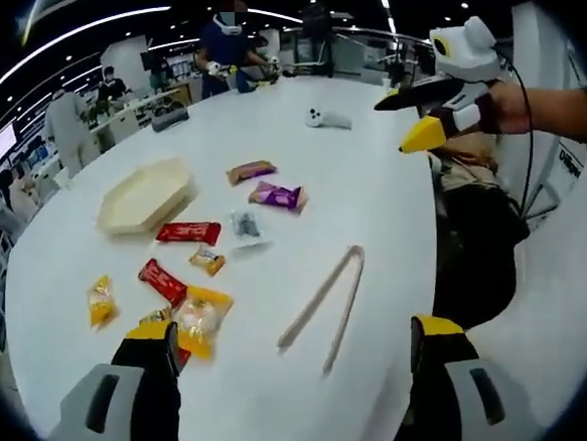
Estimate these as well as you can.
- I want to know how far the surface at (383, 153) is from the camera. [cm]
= 44.0
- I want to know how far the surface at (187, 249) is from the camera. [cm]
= 25.9
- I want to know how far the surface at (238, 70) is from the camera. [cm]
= 100.6
